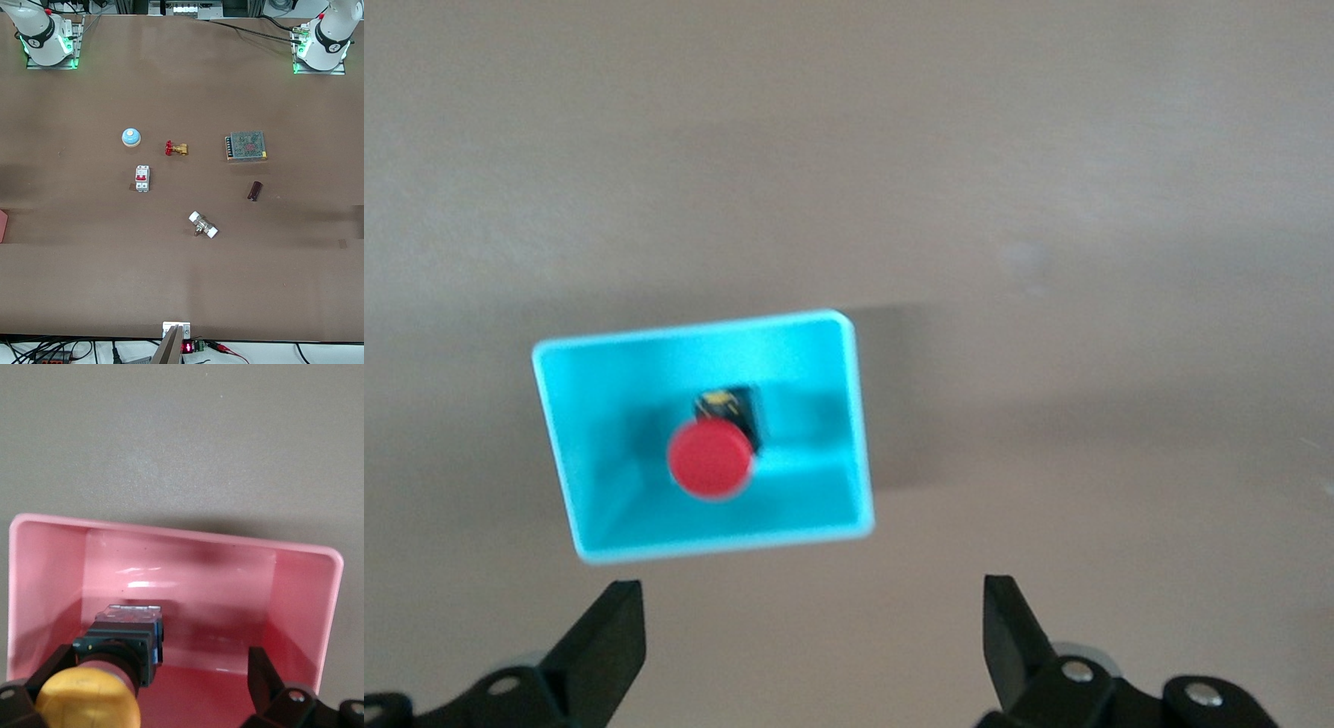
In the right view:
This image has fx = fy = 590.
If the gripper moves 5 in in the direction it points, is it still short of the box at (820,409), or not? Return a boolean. True
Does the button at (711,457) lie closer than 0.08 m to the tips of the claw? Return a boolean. False
